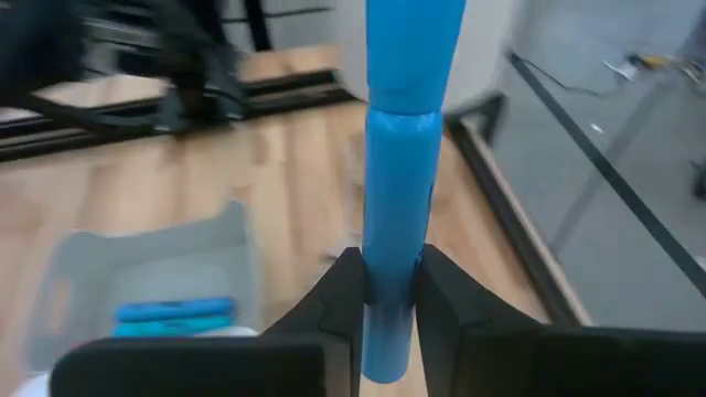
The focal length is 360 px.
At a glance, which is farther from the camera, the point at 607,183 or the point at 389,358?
the point at 607,183

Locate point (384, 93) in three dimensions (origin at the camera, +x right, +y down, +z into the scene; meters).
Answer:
(0.007, -0.022, 0.073)

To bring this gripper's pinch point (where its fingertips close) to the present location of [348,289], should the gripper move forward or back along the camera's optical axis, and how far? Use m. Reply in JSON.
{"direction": "back", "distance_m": 0.034}

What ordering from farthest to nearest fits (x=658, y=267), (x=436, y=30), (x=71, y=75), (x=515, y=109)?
(x=515, y=109) > (x=658, y=267) > (x=71, y=75) > (x=436, y=30)

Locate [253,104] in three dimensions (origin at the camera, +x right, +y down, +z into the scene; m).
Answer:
(-0.155, -0.155, 0.572)

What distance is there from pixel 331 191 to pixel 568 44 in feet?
7.82

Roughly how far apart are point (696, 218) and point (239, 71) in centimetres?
177.5

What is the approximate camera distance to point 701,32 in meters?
2.14

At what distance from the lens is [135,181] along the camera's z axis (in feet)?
1.65

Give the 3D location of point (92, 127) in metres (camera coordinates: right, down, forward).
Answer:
(-0.382, -0.109, 0.524)

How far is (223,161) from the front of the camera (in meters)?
0.52

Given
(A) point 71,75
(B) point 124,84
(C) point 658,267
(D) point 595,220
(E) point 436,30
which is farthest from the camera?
(D) point 595,220

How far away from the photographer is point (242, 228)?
399 mm

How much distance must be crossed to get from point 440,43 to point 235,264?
0.39m

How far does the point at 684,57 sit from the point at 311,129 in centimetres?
257.9

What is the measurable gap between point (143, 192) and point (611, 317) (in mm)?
1412

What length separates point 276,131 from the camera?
552 mm

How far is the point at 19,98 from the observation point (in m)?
0.18

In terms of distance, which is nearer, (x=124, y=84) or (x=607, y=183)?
(x=124, y=84)

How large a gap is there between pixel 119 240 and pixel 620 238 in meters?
1.62

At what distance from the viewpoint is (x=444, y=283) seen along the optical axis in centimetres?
7.8

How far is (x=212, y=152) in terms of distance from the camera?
530 millimetres

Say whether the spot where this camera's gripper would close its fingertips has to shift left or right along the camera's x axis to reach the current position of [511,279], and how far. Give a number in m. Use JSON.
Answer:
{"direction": "right", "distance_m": 0.169}

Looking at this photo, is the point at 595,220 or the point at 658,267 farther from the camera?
the point at 595,220

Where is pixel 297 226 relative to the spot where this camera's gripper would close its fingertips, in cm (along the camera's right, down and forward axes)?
(-7.6, 1.4, 33.9)

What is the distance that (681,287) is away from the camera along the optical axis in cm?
123.9

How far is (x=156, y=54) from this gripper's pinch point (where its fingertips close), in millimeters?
218
